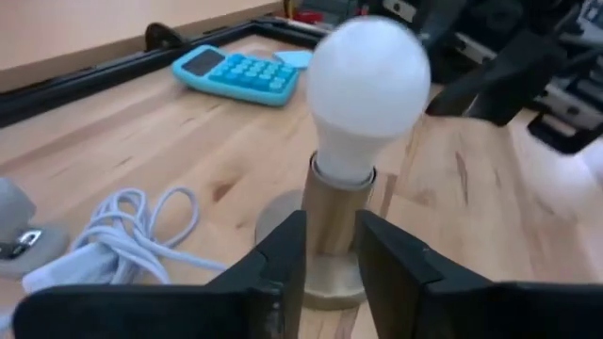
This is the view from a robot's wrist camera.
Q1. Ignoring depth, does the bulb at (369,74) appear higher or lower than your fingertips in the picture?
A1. Higher.

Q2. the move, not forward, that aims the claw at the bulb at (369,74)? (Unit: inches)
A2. 0.6 in to the right, then 2.0 in up.

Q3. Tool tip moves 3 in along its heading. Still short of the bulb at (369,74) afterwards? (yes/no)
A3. No.

